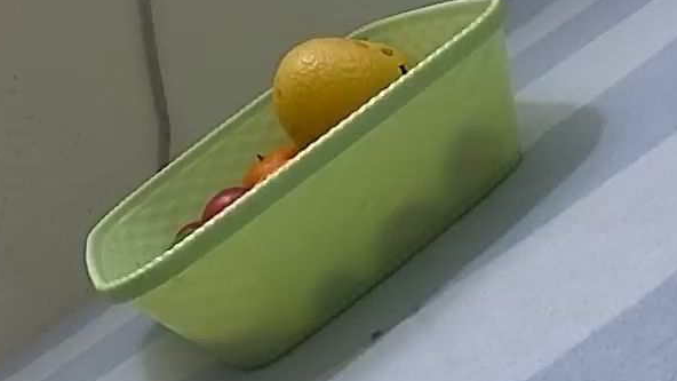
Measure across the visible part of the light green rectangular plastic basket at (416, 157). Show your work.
Real size ≈ 14.1 cm
Opposite edges: (151, 316), (504, 49)
Apparent size = √((504 - 151)² + (316 - 49)²) = 443 px
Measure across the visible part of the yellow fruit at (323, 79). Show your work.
Real size ≈ 5.0 cm
Opposite edges: (276, 115), (374, 42)
Apparent size = √((374 - 276)² + (115 - 42)²) = 122 px
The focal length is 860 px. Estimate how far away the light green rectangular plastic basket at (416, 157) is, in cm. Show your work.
Distance = focal length · real size / apparent size = 860 · 14.1 / 443 = 27.4 cm
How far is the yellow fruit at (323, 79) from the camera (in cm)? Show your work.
Distance = focal length · real size / apparent size = 860 · 5.0 / 122 = 35.2 cm
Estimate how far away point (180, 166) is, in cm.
40.3
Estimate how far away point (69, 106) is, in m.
0.54
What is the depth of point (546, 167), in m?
0.27
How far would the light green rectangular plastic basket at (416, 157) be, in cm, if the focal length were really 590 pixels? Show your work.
Distance = focal length · real size / apparent size = 590 · 14.1 / 443 = 18.8 cm
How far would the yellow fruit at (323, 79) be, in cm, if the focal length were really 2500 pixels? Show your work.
Distance = focal length · real size / apparent size = 2500 · 5.0 / 122 = 102.5 cm
